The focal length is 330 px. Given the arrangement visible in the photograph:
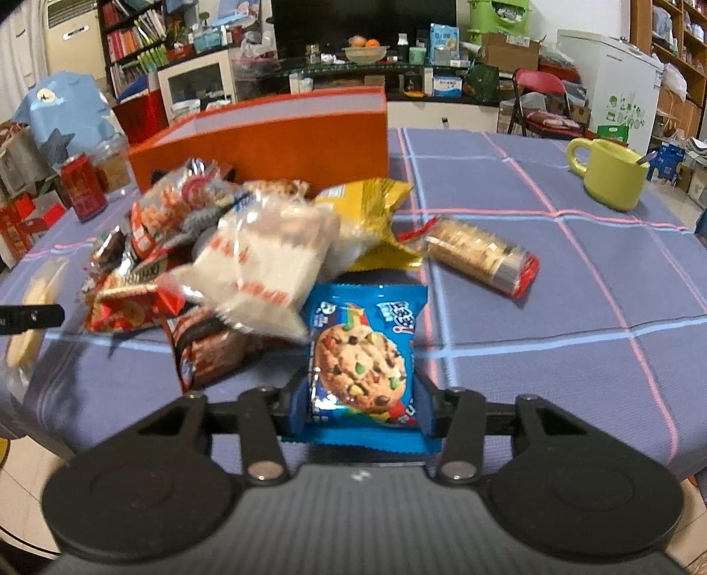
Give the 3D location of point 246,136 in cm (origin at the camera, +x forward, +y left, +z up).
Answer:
(26.6, 11.0, 14.5)

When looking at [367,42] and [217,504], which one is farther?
[367,42]

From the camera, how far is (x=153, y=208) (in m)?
0.214

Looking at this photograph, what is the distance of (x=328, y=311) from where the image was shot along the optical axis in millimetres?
144

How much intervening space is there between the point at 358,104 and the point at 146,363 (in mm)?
388

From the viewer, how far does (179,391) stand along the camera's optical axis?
182 millimetres

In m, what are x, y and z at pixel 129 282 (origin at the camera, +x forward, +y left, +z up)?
(0.209, 0.184, 0.009)

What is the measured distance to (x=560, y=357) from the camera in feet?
0.608

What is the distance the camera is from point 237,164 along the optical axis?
286 mm

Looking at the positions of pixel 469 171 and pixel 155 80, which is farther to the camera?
pixel 155 80

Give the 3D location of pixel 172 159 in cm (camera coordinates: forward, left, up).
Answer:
(27.8, 19.9, 13.8)

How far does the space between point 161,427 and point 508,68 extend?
6.203 feet

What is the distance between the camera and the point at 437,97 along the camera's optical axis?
53.52 inches

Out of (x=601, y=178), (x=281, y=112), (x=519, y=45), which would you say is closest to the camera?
(x=601, y=178)

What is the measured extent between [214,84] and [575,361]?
197.7 cm

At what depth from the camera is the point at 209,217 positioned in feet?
0.799

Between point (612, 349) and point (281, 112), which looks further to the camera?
point (281, 112)

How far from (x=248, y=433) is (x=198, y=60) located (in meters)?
1.956

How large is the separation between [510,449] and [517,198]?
0.967 ft

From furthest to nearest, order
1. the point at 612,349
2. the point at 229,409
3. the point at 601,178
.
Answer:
1. the point at 601,178
2. the point at 612,349
3. the point at 229,409

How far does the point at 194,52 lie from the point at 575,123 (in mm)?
1984

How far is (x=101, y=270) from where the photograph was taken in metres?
0.242

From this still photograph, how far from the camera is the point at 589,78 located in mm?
1187
